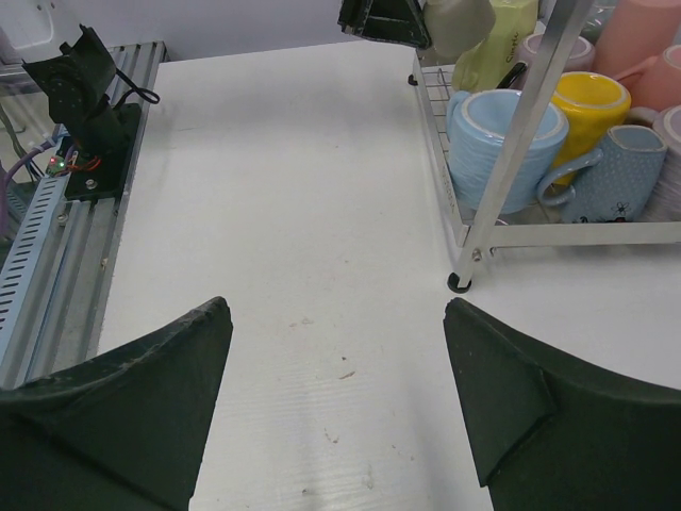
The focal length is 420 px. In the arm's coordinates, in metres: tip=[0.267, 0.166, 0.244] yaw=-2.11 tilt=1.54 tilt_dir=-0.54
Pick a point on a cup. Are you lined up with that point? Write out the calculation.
Cup: at (613, 185)
Spot straight below the gripper: (349, 455)
Error right in the image ≈ 0.231 m
Error up in the image ≈ 0.189 m
Image right, in the arm's axes = (cos(yaw), sin(yaw)) = (cos(-2.11), sin(-2.11)) = (-0.513, -0.858)
Image up, in the arm's axes = (-sin(yaw), cos(yaw)) = (0.858, -0.513)
Move = error right · image right + error up · image up = 0.231 · (-0.513, -0.858) + 0.189 · (0.858, -0.513) = (0.044, -0.295) m
Target = tip + move = (0.267, 0.166) + (0.044, -0.295) = (0.311, -0.129) m
Distance to move = √(0.044² + (-0.295)²) = 0.298 m
Lined up (within 0.02 m)? 0.298 ≥ 0.02, so no
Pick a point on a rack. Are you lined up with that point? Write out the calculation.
Rack: at (481, 231)
Spot straight below the gripper: (349, 455)
Error right in the image ≈ 0.114 m
Error up in the image ≈ 0.156 m
Image right, in the arm's axes = (cos(yaw), sin(yaw)) = (cos(-2.11), sin(-2.11)) = (-0.513, -0.858)
Image up, in the arm's axes = (-sin(yaw), cos(yaw)) = (0.858, -0.513)
Move = error right · image right + error up · image up = 0.114 · (-0.513, -0.858) + 0.156 · (0.858, -0.513) = (0.075, -0.178) m
Target = tip + move = (0.267, 0.166) + (0.075, -0.178) = (0.342, -0.012) m
Distance to move = √(0.075² + (-0.178)²) = 0.193 m
Lined up (within 0.02 m)? 0.193 ≥ 0.02, so no
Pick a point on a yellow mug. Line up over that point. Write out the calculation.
Yellow mug: at (592, 100)
Spot straight below the gripper: (349, 455)
Error right in the image ≈ 0.236 m
Error up in the image ≈ 0.283 m
Image right, in the arm's axes = (cos(yaw), sin(yaw)) = (cos(-2.11), sin(-2.11)) = (-0.513, -0.858)
Image up, in the arm's axes = (-sin(yaw), cos(yaw)) = (0.858, -0.513)
Move = error right · image right + error up · image up = 0.236 · (-0.513, -0.858) + 0.283 · (0.858, -0.513) = (0.122, -0.348) m
Target = tip + move = (0.267, 0.166) + (0.122, -0.348) = (0.389, -0.182) m
Distance to move = √(0.122² + (-0.348)²) = 0.369 m
Lined up already (within 0.02 m)? 0.369 ≥ 0.02, so no
